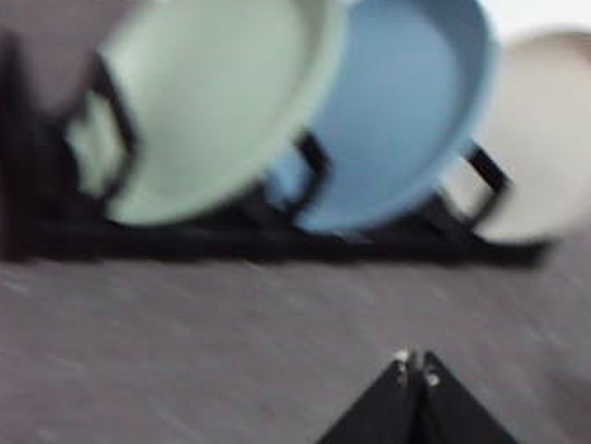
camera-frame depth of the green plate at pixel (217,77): 0.518 m.
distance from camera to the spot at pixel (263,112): 0.472 m.
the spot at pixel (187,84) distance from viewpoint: 0.530 m.
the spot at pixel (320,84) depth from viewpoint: 0.432 m.
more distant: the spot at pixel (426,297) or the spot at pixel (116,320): The spot at pixel (426,297).
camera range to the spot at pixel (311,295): 0.513 m.
